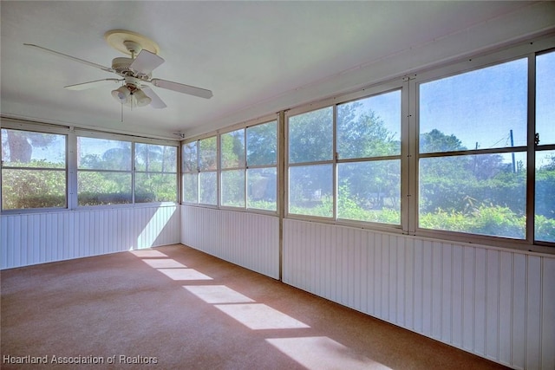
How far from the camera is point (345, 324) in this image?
2611 millimetres

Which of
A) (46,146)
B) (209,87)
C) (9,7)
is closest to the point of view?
(9,7)

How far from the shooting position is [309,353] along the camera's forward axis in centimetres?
217

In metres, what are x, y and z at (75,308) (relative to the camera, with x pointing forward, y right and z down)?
(2.91, -2.23, 1.36)

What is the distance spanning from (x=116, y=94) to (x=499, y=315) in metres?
3.78

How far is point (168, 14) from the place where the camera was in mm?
1932

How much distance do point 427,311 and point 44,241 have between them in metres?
5.73

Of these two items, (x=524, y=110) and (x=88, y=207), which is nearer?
(x=524, y=110)

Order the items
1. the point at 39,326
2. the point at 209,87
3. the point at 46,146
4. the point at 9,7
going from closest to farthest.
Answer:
1. the point at 9,7
2. the point at 39,326
3. the point at 209,87
4. the point at 46,146

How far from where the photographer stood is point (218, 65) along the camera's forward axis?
279 cm

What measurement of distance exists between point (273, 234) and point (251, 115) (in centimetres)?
191

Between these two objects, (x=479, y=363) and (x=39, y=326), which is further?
(x=39, y=326)

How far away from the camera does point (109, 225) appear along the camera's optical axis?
5.23 metres

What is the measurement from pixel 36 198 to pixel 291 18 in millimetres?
5054

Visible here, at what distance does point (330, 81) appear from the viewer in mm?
3104

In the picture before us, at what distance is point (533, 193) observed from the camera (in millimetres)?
1919

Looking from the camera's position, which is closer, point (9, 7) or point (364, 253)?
point (9, 7)

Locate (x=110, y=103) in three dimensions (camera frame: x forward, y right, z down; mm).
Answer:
(4168, -2633, -1286)

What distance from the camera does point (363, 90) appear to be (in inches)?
113

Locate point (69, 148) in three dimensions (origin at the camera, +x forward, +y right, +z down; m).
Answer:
(4.78, -3.76, -0.66)

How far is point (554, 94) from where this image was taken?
1.85m

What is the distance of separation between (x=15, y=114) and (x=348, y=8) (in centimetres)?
514

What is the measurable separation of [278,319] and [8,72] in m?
4.01
